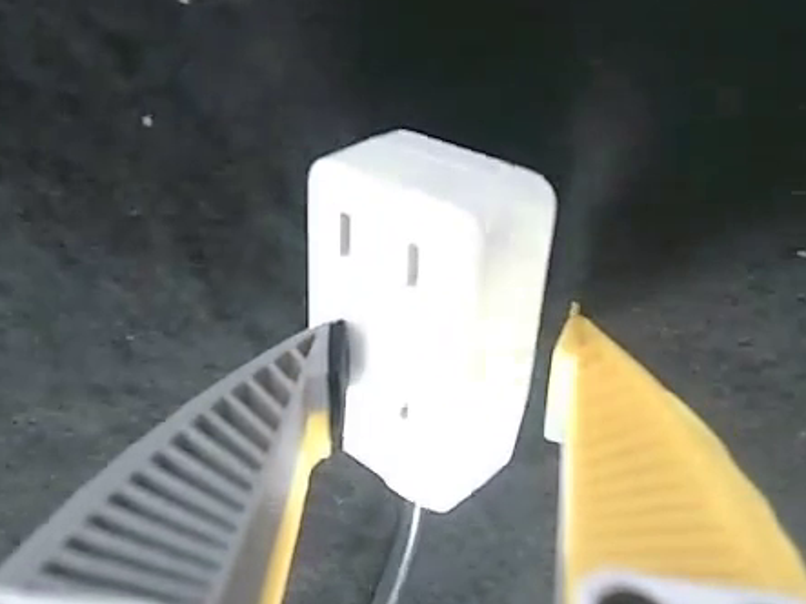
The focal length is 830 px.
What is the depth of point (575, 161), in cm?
12.3
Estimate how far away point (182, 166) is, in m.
0.14
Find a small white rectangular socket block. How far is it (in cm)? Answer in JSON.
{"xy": [428, 228], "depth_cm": 10.2}
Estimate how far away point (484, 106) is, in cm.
12.3
